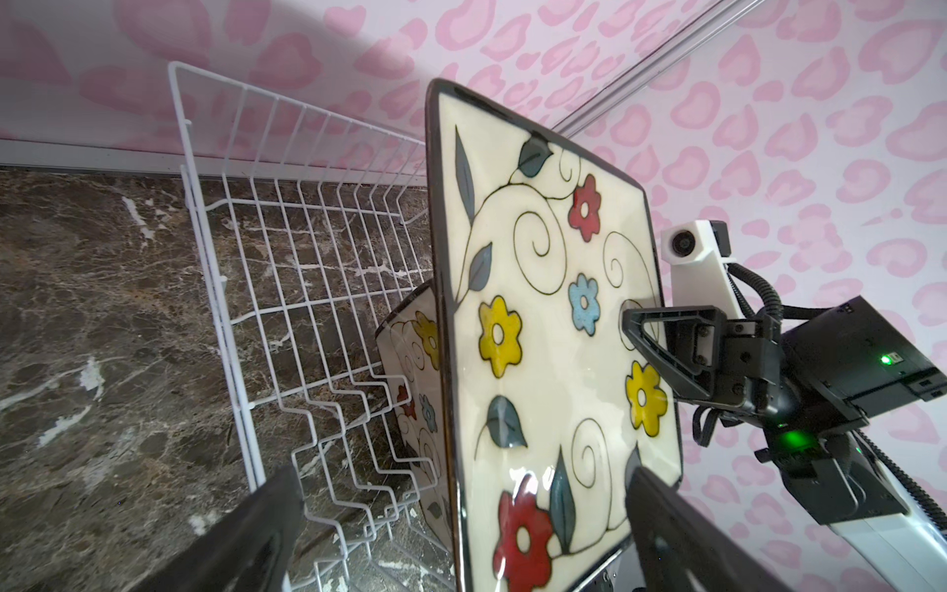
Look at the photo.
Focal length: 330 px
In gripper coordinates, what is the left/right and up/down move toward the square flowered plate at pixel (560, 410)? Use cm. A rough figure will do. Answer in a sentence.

The sideways and vertical offset from the gripper's axis to the square flowered plate at pixel (560, 410) is 5 cm right and 4 cm down.

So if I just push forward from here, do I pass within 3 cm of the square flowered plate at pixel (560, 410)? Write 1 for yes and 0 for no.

0

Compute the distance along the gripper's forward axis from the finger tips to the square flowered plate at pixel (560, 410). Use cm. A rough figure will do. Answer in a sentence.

Along the tool axis, the square flowered plate at pixel (560, 410) sits beyond the tool tip by 6 cm.

